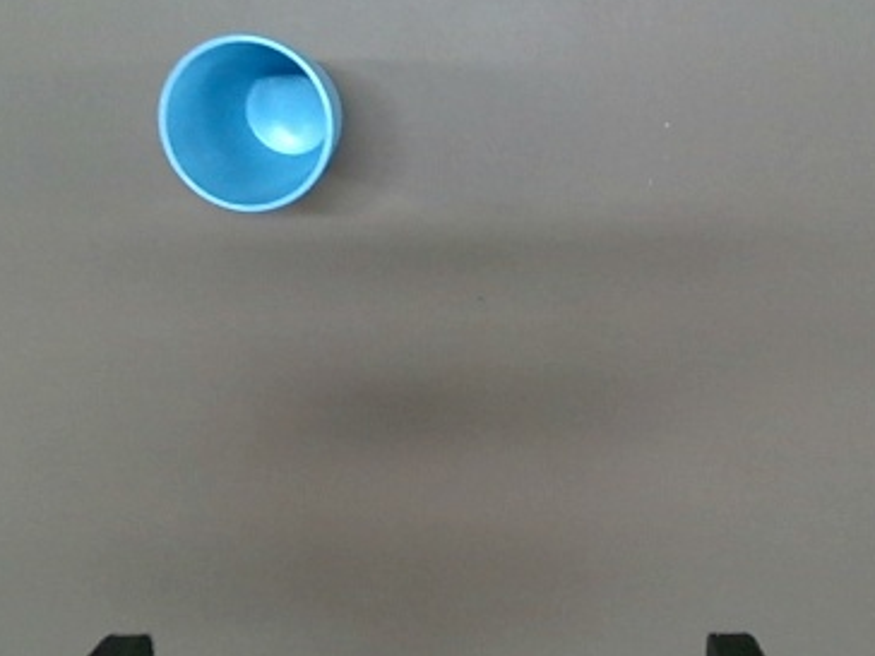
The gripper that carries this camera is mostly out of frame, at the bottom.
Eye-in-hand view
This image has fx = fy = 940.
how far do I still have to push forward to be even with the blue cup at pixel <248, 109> approx. 0.37 metres
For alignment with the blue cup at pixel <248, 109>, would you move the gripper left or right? left
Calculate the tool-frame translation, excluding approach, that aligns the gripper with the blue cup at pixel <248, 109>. 0.13 metres to the left / 0.14 metres up
